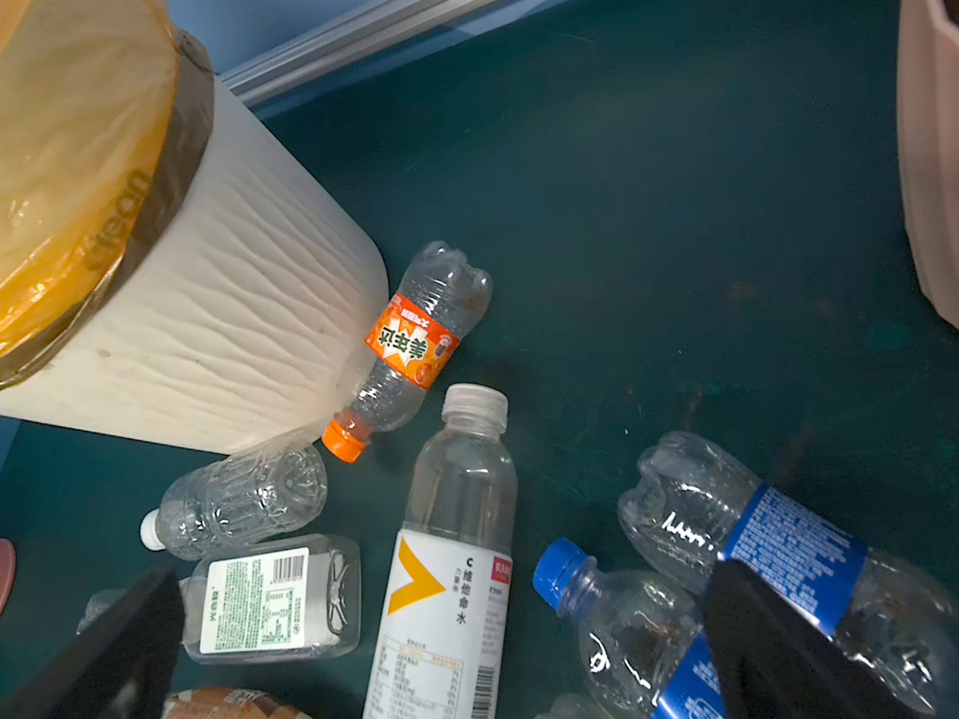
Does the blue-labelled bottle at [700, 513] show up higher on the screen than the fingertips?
yes
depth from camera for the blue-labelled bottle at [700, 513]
24.0 centimeters
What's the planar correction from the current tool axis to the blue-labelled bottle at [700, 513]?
12.5 centimeters to the right, then 10.5 centimeters down
